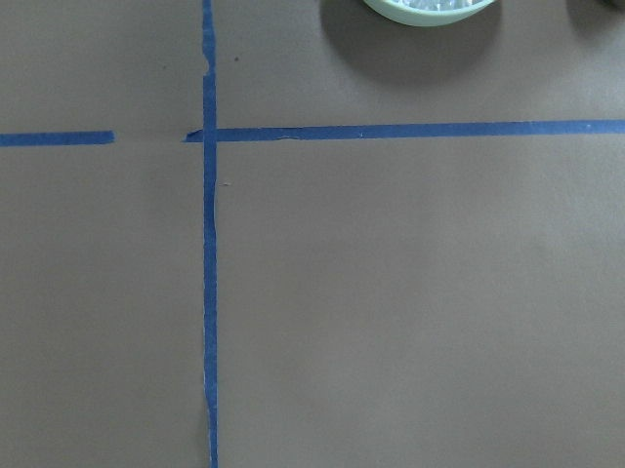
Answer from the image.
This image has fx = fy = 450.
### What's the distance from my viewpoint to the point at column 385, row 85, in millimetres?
339

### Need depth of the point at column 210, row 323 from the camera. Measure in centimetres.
33.5

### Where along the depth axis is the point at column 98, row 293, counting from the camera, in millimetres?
336

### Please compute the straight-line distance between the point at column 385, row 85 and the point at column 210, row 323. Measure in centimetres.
22.1

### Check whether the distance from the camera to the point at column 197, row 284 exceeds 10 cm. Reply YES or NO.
YES.

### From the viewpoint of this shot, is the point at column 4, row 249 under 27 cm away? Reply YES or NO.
NO.

